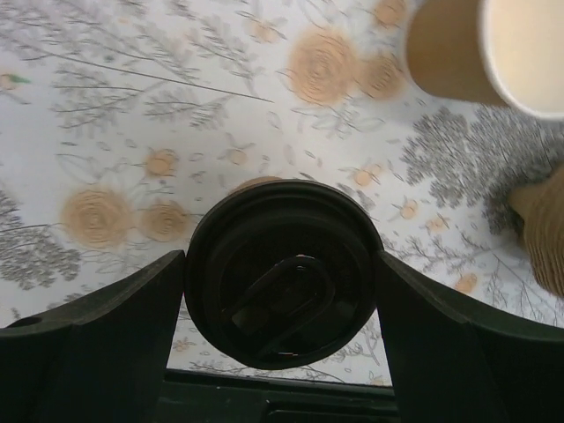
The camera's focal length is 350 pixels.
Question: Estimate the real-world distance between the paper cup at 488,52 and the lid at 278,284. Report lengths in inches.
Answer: 5.0 inches

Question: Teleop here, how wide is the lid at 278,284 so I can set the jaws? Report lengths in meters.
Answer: 0.077 meters

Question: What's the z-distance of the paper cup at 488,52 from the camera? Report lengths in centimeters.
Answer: 14.1 centimeters

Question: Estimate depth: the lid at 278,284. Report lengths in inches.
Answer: 5.4 inches

